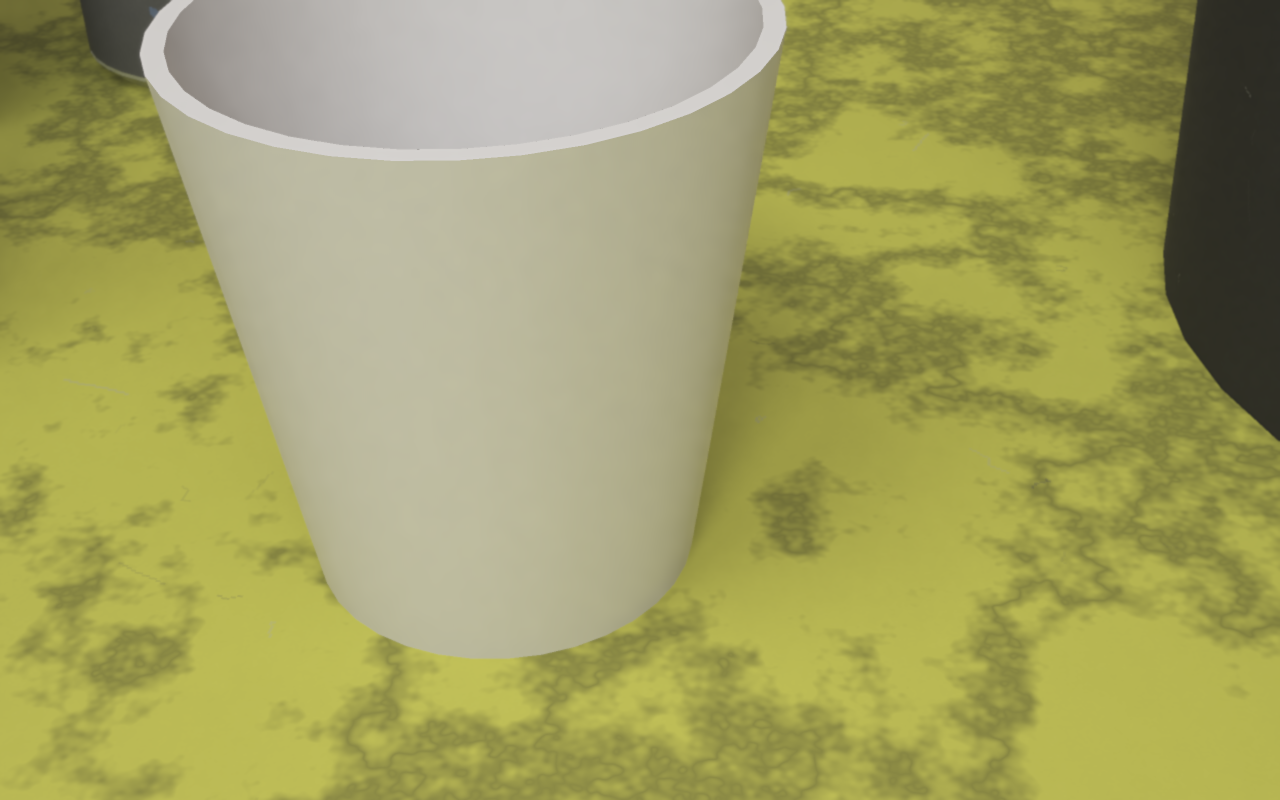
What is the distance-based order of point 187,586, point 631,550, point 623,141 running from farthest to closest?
point 187,586
point 631,550
point 623,141

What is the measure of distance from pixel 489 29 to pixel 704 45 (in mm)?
38

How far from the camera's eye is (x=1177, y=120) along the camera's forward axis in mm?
408

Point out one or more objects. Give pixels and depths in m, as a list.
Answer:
- cup (479, 287): 0.212 m

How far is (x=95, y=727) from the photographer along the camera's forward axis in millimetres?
249

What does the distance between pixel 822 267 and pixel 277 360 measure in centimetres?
14.9

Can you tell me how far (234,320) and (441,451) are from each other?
0.037 metres

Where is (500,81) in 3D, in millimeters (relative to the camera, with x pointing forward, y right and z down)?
(279, -22, -51)

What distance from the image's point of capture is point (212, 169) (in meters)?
0.215

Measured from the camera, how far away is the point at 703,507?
0.289 meters

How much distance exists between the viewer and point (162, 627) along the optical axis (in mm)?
267

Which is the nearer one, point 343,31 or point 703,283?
point 703,283

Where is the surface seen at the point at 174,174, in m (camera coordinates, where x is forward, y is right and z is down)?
(0.395, -0.105, -0.051)

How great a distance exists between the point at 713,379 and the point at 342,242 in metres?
0.064

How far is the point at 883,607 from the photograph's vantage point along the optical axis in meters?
0.267

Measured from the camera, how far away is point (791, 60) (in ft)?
1.449

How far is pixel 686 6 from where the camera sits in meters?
0.259
